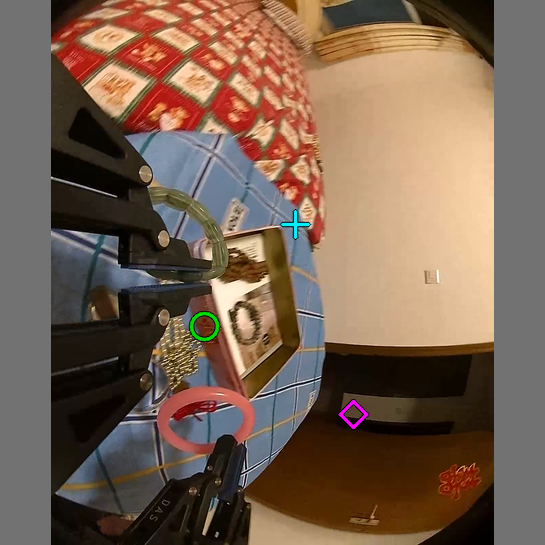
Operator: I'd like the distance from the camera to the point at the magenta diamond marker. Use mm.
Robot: 2376
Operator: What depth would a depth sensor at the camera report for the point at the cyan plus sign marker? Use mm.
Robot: 396
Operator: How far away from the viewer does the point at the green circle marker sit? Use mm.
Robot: 213
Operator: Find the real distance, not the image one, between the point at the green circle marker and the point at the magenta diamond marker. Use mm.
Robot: 3309
